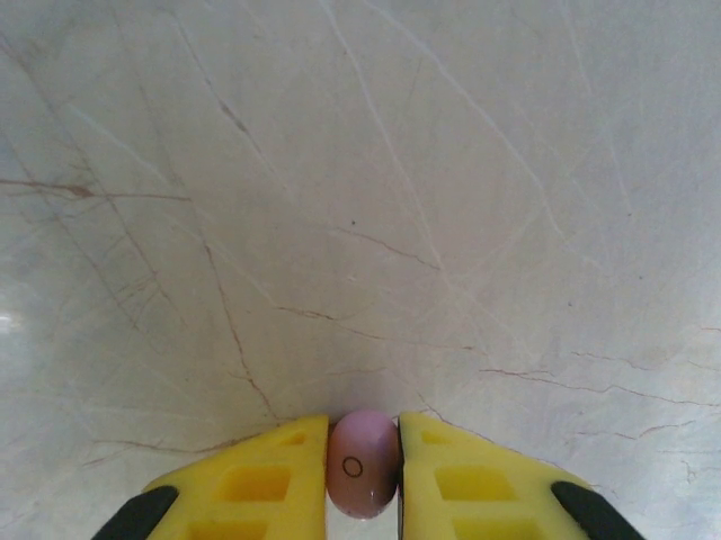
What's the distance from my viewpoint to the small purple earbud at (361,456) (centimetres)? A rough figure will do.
Around 8 cm
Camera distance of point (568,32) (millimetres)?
Around 78 mm
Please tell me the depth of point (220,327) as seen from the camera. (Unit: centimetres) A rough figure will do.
Around 8 cm
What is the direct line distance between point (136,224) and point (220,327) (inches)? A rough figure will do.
Around 1 in
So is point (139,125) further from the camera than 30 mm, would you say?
Yes
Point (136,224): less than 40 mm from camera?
No
